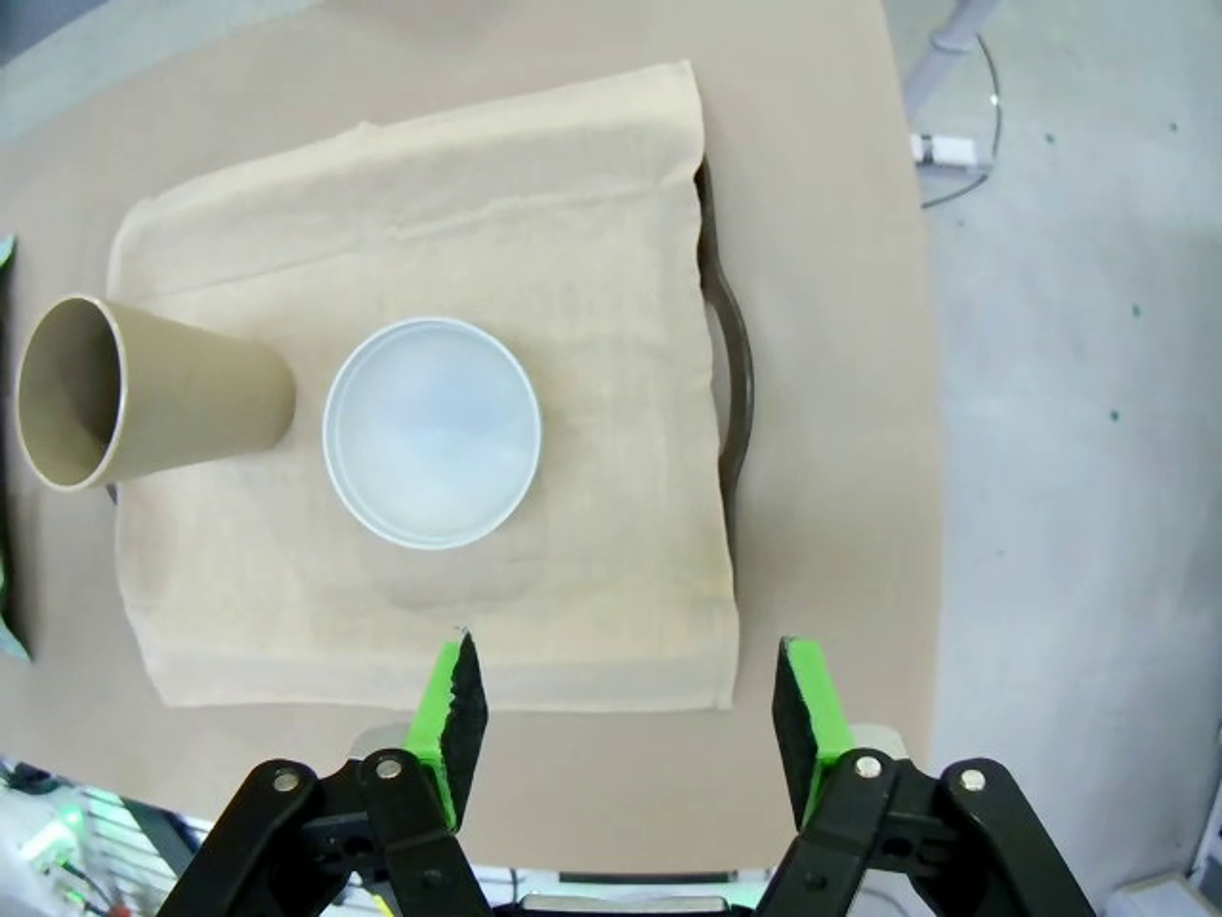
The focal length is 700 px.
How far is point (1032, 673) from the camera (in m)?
1.114
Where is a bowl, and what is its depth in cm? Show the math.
Position in the image: (432, 432)
Edges: (432, 319), (432, 549)
Size in pixels = 549 − 319 = 230 px
Real size ≈ 12.0 cm
Distance = focal length × real size / size in pixels = 700 × 12.0 / 230 = 36.5 cm
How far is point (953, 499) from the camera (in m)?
1.122
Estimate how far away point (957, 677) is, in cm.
114.4
